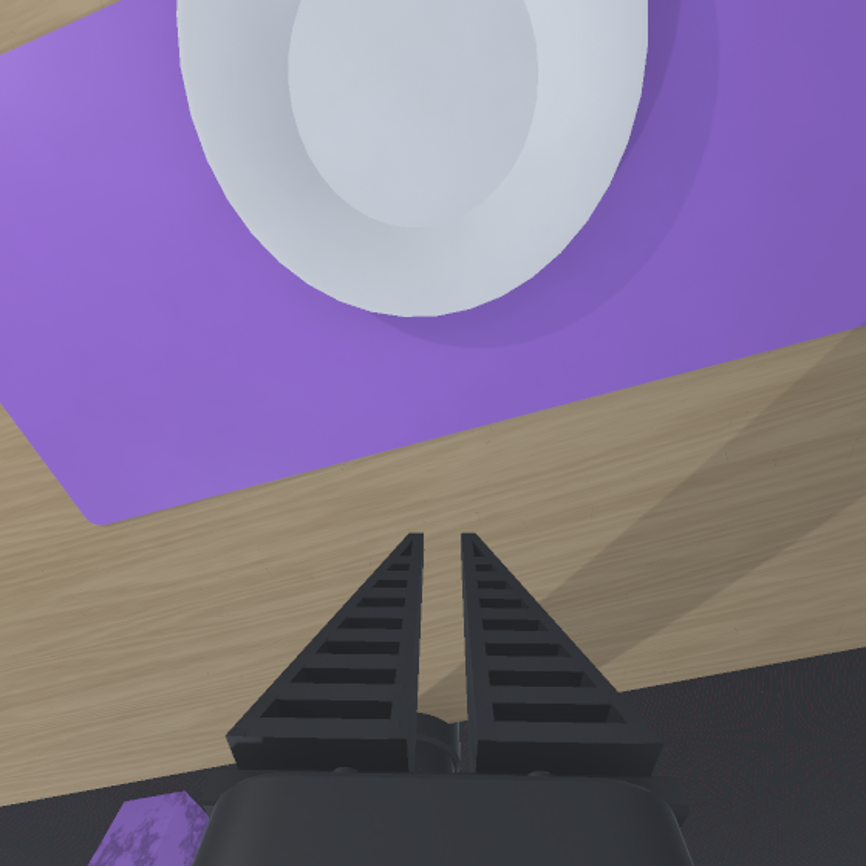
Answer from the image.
Question: If the end effector travels 100 mm straight along where it's pointed, does it stop short of the plate at (413, 135)?
(A) Yes (B) No
Answer: (A) Yes

Question: Fingertips: closer than 400 mm to pixel (396, 509)?
(A) Yes (B) No
Answer: (A) Yes

Question: Which way to the plate at (413, 135) from the tool tip, left or right?
(A) left (B) right
Answer: (A) left

Question: Give the distance from the end effector fingertips to pixel (211, 255).
(A) 205 mm (B) 345 mm
Answer: (A) 205 mm

